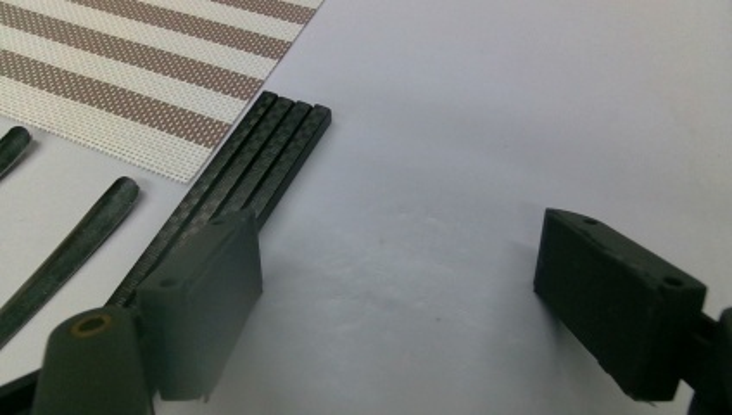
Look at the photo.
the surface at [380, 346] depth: 95mm
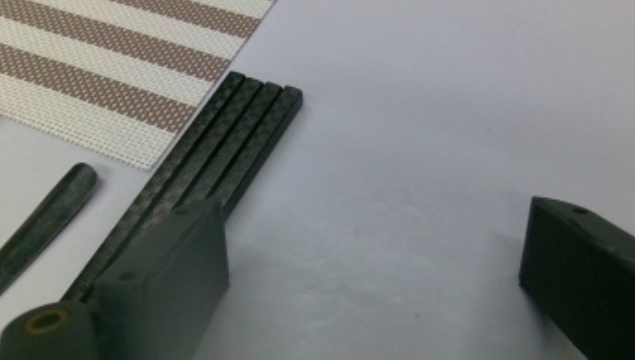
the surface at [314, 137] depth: 125mm
